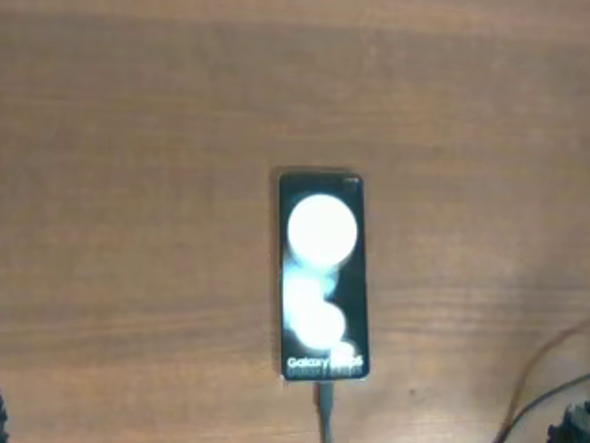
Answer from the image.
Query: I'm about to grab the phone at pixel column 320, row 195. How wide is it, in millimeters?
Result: Approx. 68 mm
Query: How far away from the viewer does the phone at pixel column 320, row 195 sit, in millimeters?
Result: Approx. 485 mm
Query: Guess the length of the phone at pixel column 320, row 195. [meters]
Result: Approx. 0.166 m
